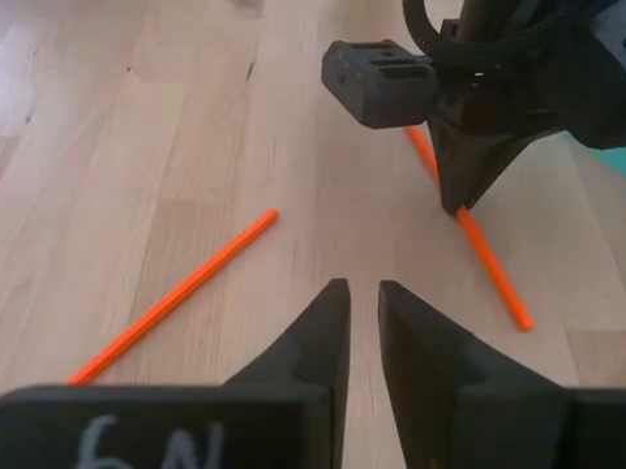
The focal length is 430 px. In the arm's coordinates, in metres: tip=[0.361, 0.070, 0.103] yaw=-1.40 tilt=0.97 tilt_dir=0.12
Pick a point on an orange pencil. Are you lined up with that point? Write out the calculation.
Orange pencil: pixel (129, 336)
Spot straight below the gripper: (333, 406)
Gap right in the image ≈ -0.100 m
Gap up in the image ≈ 0.028 m
Image right, in the arm's axes = (cos(yaw), sin(yaw)) = (cos(-1.40), sin(-1.40)) = (0.170, -0.985)
Image up, in the arm's axes = (-sin(yaw), cos(yaw)) = (0.985, 0.170)
Move = gap right * image right + gap up * image up = -0.100 * (0.170, -0.985) + 0.028 * (0.985, 0.170) = (0.011, 0.103) m
Target = tip + move = (0.361, 0.070) + (0.011, 0.103) = (0.372, 0.173) m
Length of the move = sqrt(0.011^2 + 0.103^2) = 0.104 m
Lined up (within 0.02 m)? 0.104 >= 0.02, so no
